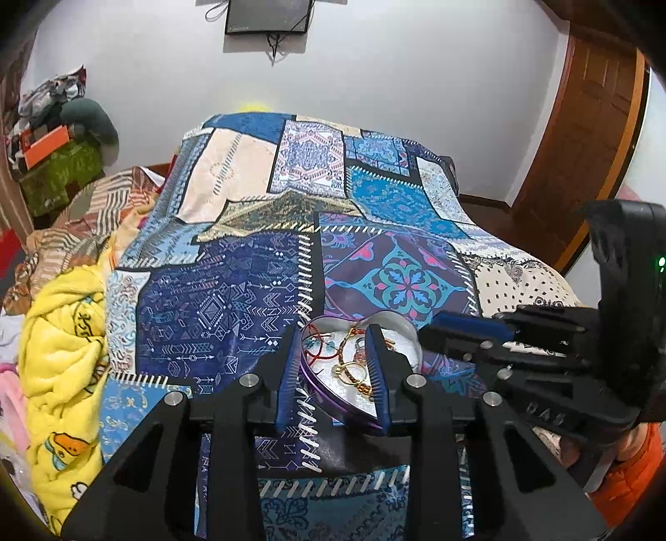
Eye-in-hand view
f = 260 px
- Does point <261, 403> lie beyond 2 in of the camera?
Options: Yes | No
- Yes
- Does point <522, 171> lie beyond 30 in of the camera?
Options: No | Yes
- Yes
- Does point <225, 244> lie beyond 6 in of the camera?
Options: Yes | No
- Yes
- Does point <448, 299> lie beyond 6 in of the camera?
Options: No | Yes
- Yes
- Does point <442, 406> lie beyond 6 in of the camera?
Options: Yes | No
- No
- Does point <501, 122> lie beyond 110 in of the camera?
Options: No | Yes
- No
